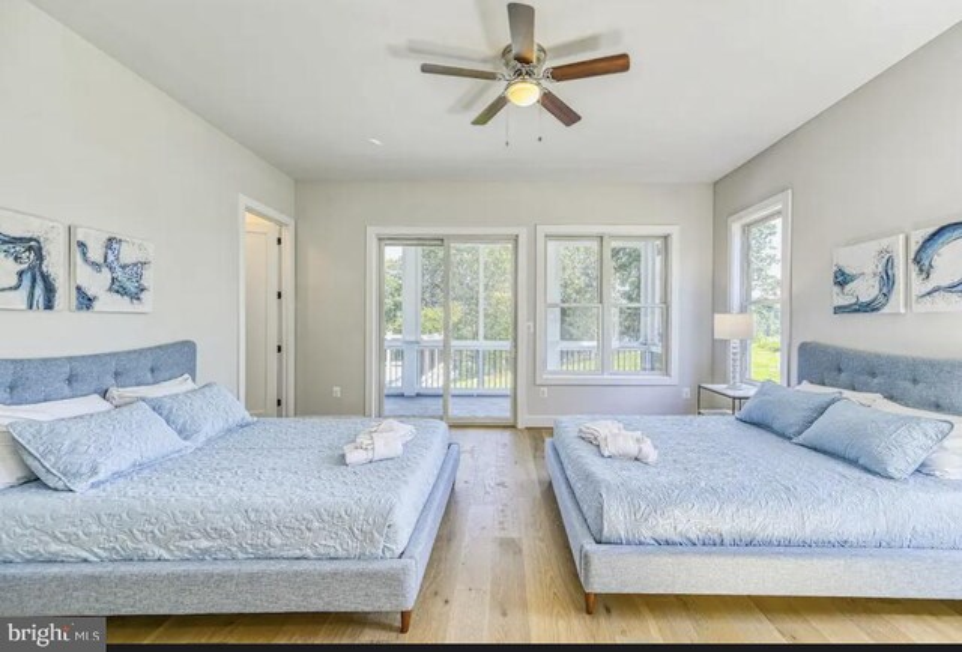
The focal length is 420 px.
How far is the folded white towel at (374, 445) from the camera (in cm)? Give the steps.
Edge pixels: (343, 447), (415, 434)
True span ≈ 38.0 cm
Span in pixels = √((415 - 343)² + (447 - 434)²) = 73 px
Depth = focal length · true span / span in pixels = 420 · 38.0 / 73 = 218.6 cm
